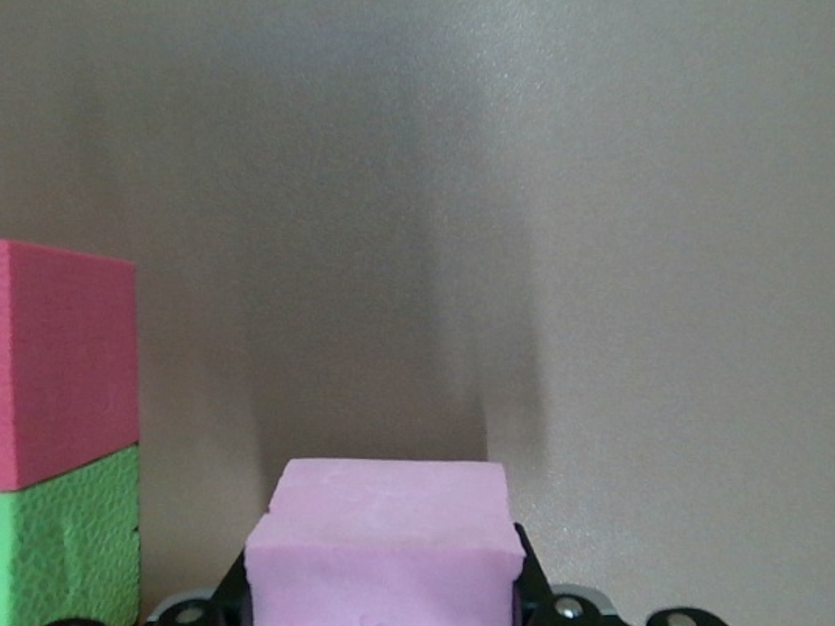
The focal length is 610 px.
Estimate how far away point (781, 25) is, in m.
0.193
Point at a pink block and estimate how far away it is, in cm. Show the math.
Position in the image: (30, 323)
Opposite edges: (33, 245), (33, 483)
Apparent size = 483 - 245 = 238 px
Physical size: about 5.8 cm
Distance from the camera = focal length * physical size / apparent size = 610 * 5.8 / 238 = 14.9 cm
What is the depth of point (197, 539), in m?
0.198
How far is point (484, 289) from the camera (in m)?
0.196
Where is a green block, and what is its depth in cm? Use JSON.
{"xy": [44, 553], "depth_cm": 15.1}
